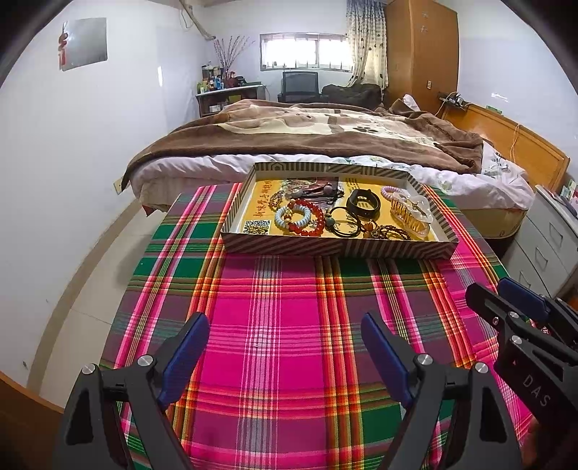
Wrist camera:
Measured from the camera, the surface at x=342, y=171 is 42.0cm away.
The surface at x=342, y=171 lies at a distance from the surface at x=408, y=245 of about 23.6cm.
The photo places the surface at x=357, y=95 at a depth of 187.5cm.
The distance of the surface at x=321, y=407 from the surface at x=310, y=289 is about 12.7cm.
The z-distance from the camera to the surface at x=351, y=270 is 26.0cm.
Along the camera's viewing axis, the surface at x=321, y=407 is 15.1cm out.
